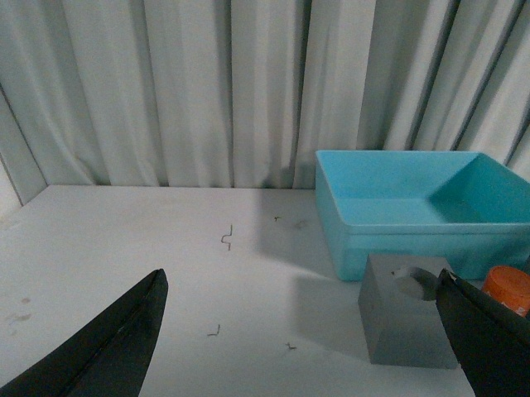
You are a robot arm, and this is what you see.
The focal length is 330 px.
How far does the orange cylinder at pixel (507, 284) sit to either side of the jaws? right 9.8 in
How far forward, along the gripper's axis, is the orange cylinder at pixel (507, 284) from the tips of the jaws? 7.1 in
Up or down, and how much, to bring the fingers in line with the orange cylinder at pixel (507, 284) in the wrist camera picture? down 7.1 in
